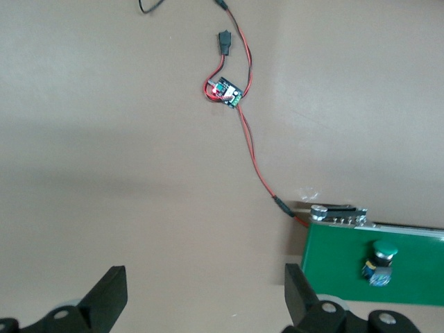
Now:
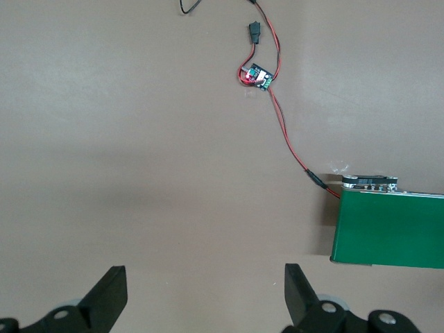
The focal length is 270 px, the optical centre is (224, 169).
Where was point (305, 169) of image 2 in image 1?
[273, 196]
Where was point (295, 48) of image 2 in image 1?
[269, 64]
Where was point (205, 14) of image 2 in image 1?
[168, 16]
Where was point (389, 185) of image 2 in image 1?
[358, 217]
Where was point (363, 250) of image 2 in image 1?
[329, 285]
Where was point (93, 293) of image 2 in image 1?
on the gripper
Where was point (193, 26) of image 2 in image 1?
[154, 29]
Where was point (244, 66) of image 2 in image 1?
[211, 80]
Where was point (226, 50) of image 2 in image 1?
[191, 60]
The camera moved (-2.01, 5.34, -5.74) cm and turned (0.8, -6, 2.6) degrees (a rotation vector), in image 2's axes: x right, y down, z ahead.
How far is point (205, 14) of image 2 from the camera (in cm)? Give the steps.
Same point in image 1: (168, 16)
Lens distortion: small
Corrected for the turn = (168, 16) rotated by (-0.8, 6, -2.6) degrees = (191, 25)
Shift in x = 191 - 205 = -14 px
Pixels from centre = 191 - 224 = -33 px
Depth = (focal length * move right - pixels from centre * move ahead) / shift = (270 * (-2.01) - (-33) * (-5.74)) / (-14) = (-542.7 - 189.42) / (-14) = -732.12 / (-14) = 52.3 cm
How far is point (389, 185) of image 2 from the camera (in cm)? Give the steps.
Same point in image 1: (358, 217)
Lens distortion: small
Corrected for the turn = (358, 217) rotated by (-0.8, 6, -2.6) degrees = (398, 217)
Shift in y = 217 - 185 = 32 px
Pixels from centre = 217 - 169 = 48 px
Depth = (focal length * move down - pixels from centre * move ahead) / shift = (270 * 5.34 - 48 * (-5.74)) / 32 = (1441.8 - (-275.52)) / 32 = 1717.32 / 32 = 53.7 cm
